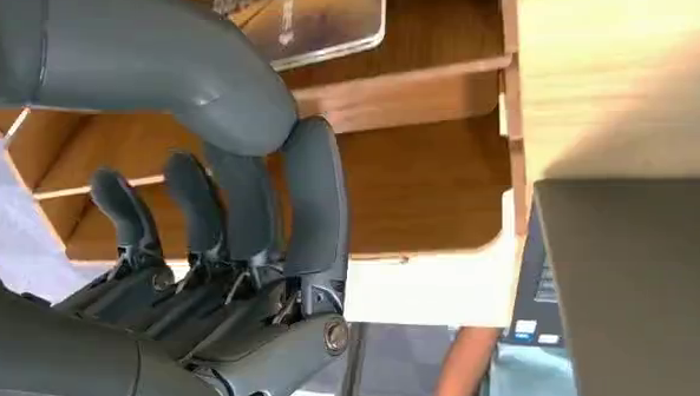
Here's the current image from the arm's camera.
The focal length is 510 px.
Find the distance between the spot at pixel 617,57 and the camera. -> approx. 10.8 inches
whats closer to the camera the spot at pixel 447,238 or the spot at pixel 579,39 -> the spot at pixel 447,238
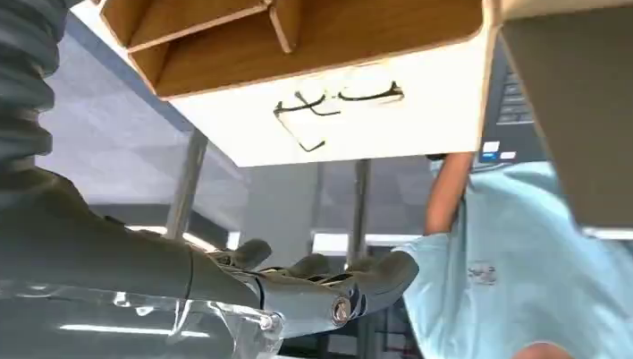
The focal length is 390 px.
Find the distance between the spot at pixel 177,78 and the camera. -> approx. 9.8 inches
whats closer to the camera the spot at pixel 352,139 or the spot at pixel 472,192 -> the spot at pixel 352,139
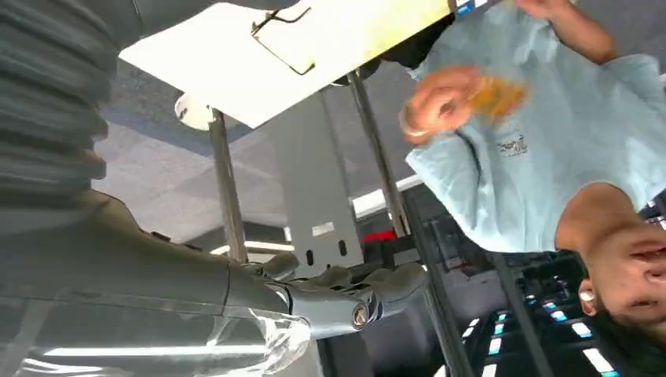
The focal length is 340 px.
Find the distance between the spot at pixel 118,93 and the camera. -> approx. 58.9 inches
whats closer to the camera the spot at pixel 273,217 or the spot at pixel 178,223 -> the spot at pixel 178,223
